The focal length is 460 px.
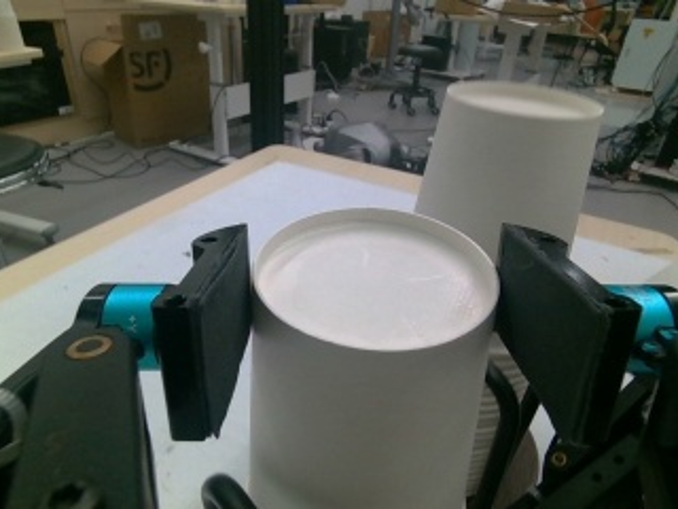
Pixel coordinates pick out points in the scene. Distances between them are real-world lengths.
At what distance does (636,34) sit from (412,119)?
2894mm

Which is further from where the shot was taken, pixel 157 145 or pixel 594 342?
pixel 157 145

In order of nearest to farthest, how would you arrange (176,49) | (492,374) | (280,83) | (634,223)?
(492,374), (280,83), (634,223), (176,49)

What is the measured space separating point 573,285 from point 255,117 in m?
1.42

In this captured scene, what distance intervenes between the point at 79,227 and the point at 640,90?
16.306 ft

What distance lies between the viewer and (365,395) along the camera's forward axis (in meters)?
0.08

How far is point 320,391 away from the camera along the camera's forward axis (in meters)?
0.09

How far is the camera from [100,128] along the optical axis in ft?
8.16

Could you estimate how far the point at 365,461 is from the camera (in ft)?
0.29

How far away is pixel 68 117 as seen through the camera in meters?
2.34

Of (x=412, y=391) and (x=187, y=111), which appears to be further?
(x=187, y=111)

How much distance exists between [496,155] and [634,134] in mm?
3040

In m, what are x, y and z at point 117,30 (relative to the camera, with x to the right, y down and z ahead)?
(-1.130, -1.140, 2.296)

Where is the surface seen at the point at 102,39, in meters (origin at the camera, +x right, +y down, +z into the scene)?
(-1.200, -1.092, 2.284)

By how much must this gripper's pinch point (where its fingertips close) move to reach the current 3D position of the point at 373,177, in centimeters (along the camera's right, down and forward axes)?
(4.1, -11.6, 54.0)

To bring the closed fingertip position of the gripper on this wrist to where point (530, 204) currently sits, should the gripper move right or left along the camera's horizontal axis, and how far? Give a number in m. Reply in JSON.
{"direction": "right", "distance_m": 0.056}

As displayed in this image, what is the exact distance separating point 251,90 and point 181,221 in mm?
1002

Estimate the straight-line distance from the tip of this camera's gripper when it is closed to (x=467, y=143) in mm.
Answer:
71

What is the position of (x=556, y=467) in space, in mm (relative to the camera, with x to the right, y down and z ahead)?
(84, 83, 179)

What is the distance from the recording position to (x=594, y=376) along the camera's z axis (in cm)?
7.1

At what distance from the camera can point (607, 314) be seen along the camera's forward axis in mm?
68

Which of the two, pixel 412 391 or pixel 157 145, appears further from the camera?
pixel 157 145

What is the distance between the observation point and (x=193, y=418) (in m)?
0.08

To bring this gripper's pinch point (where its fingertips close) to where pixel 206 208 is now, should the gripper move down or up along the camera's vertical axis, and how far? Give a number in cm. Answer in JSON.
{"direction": "up", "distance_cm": 5.7}

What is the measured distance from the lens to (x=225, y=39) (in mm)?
2055

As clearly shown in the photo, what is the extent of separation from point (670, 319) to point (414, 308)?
43mm

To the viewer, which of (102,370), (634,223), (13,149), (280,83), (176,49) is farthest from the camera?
(176,49)
